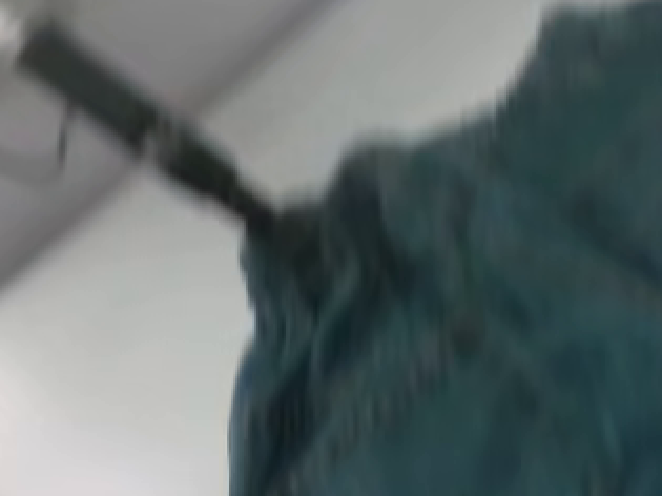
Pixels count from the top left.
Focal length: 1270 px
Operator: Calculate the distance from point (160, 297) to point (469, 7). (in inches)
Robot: 9.8 inches.
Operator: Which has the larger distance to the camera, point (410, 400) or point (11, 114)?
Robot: Point (11, 114).
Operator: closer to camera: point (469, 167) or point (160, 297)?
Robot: Point (469, 167).
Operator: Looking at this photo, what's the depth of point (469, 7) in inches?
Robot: 30.0 inches.
